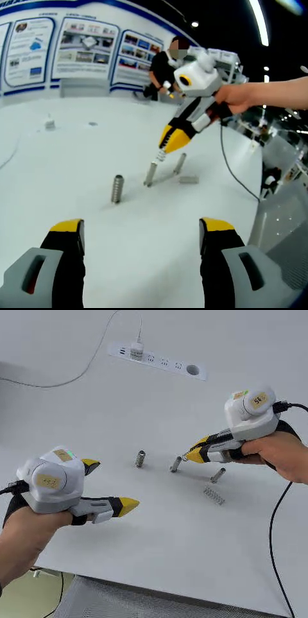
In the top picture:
Work out how far the small spring @ <160, 156> is from the camera's viewpoint. Measure in inches.
roughly 9.7in
Along the viewing direction, how far away is pixel <251, 125> in inches?
roughly 173.9in
What depth does the camera see the loose spring @ <188, 180> at in inches?
roughly 12.4in
Depth to pixel <233, 156>, please. Measure in inches.
roughly 23.6in
